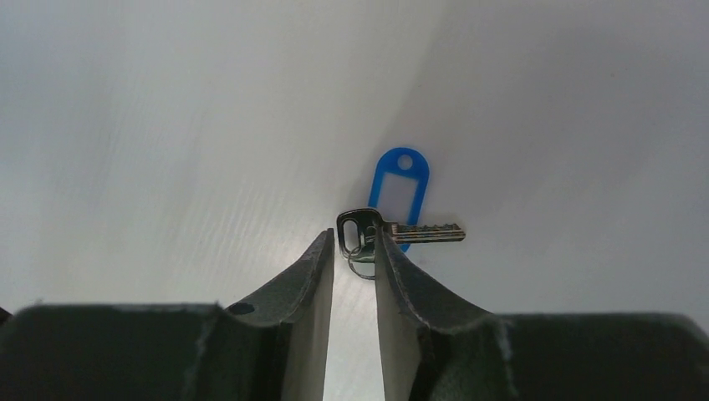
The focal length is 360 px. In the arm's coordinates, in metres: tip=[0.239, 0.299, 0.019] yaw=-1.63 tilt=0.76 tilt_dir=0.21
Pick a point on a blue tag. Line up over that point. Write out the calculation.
Blue tag: pixel (387, 166)
Spot straight below the gripper: (359, 235)
Gap right in the image ≈ 0.011 m
Gap up in the image ≈ 0.030 m
Image right, in the arm's axes = (cos(yaw), sin(yaw)) = (cos(-1.63), sin(-1.63)) = (-0.059, -0.998)
Image up, in the arm's axes = (-sin(yaw), cos(yaw)) = (0.998, -0.059)
Move = gap right × image right + gap up × image up = 0.011 × (-0.059, -0.998) + 0.030 × (0.998, -0.059) = (0.029, -0.013) m
Goal = tip + move = (0.239, 0.299) + (0.029, -0.013) = (0.268, 0.286) m
Length of the move = √(0.029² + (-0.013)²) = 0.032 m
Lined up before moving (within 0.02 m)? 0.032 ≥ 0.02, so no
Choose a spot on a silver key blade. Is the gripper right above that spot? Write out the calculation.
Silver key blade: pixel (410, 234)
Spot straight below the gripper: (359, 235)
Gap right in the image ≈ 0.022 m
Gap up in the image ≈ 0.001 m
Image right, in the arm's axes = (cos(yaw), sin(yaw)) = (cos(-1.63), sin(-1.63)) = (-0.059, -0.998)
Image up, in the arm's axes = (-sin(yaw), cos(yaw)) = (0.998, -0.059)
Move = gap right × image right + gap up × image up = 0.022 × (-0.059, -0.998) + 0.001 × (0.998, -0.059) = (0.000, -0.022) m
Goal = tip + move = (0.239, 0.299) + (0.000, -0.022) = (0.239, 0.277) m
Length of the move = √(0.000² + (-0.022)²) = 0.022 m
Lined up (within 0.02 m)? 0.022 ≥ 0.02, so no
